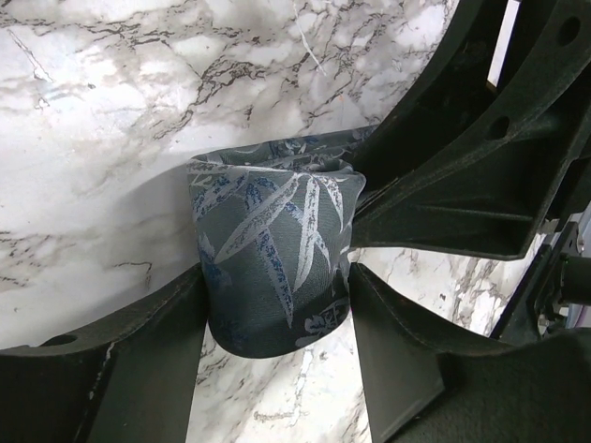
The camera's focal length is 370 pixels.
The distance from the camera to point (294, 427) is 20.0 cm.
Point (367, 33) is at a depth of 23.2 cm.
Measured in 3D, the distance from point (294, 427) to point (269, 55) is 19.8 cm.
